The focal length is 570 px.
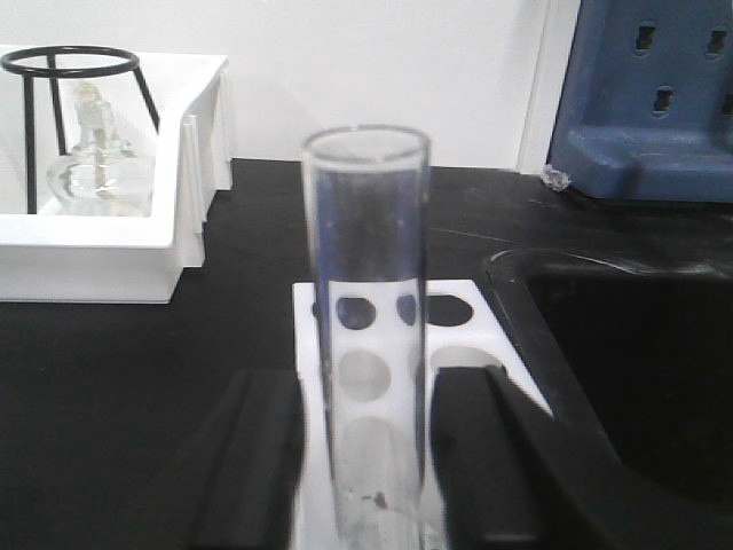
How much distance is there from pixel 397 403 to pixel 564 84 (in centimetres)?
51.9

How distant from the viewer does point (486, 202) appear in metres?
0.526

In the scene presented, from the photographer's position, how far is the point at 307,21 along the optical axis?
1.734 ft

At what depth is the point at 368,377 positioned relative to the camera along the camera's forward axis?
0.108 meters

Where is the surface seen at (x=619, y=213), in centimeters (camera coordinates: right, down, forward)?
(22.6, -4.3, 51.4)

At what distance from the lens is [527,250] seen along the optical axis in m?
0.447

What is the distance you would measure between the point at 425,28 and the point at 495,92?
9.4 centimetres

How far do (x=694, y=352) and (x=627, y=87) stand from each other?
257mm

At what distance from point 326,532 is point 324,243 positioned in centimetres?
6.7

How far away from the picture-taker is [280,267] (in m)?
0.401

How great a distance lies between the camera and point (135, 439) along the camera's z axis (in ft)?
0.862

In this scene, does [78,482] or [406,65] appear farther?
[406,65]

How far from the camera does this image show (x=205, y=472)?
3.10 inches

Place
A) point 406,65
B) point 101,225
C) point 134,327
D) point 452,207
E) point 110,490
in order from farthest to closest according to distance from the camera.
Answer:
point 406,65 > point 452,207 > point 134,327 > point 101,225 > point 110,490

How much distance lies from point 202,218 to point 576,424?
0.861ft

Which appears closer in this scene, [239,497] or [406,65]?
[239,497]

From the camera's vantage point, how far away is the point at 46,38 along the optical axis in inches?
20.79

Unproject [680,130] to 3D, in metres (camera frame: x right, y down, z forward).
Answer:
(0.307, -0.129, 0.561)

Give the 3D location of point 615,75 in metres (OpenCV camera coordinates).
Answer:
(0.232, -0.174, 0.534)

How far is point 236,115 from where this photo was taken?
0.568 m

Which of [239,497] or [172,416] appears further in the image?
[172,416]

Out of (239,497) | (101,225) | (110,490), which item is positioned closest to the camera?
(239,497)

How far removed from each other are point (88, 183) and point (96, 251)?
3.17 inches
